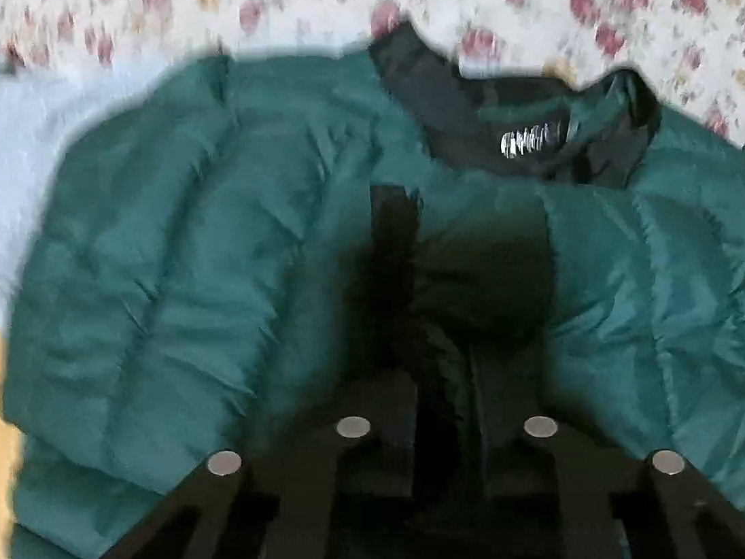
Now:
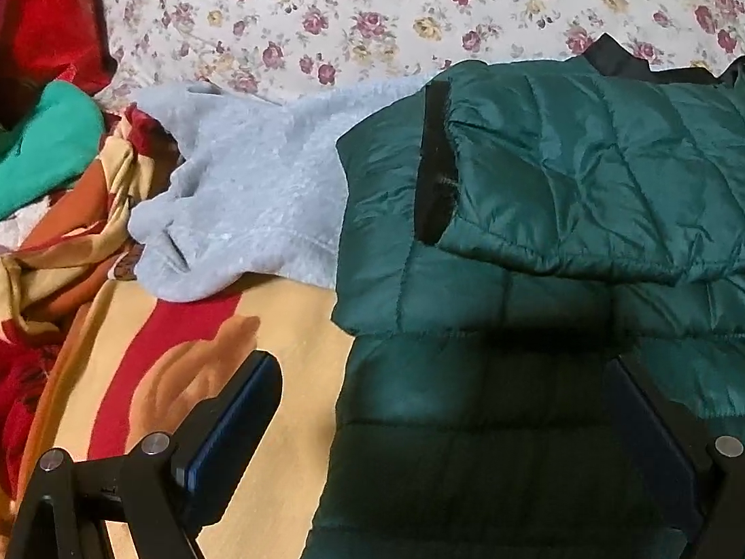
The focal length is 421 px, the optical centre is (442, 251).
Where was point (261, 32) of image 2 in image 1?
out of view
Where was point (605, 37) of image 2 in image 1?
[406, 24]
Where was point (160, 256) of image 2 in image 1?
out of view
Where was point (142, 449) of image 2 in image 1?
on the gripper
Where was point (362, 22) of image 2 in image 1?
out of view
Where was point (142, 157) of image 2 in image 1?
out of view
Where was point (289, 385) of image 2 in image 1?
out of view
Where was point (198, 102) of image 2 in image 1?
out of view
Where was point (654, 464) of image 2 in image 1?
on the gripper
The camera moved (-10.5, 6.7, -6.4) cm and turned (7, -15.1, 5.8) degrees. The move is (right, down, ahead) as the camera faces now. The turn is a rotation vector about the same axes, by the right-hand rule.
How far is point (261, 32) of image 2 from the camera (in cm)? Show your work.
In image 1: out of view, so can't triangulate
Depth by eye ≈ 37.8 cm
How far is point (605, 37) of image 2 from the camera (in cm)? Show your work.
In image 1: (406, 24)
Lens distortion: too large to triangulate
Depth by eye ≈ 28.0 cm
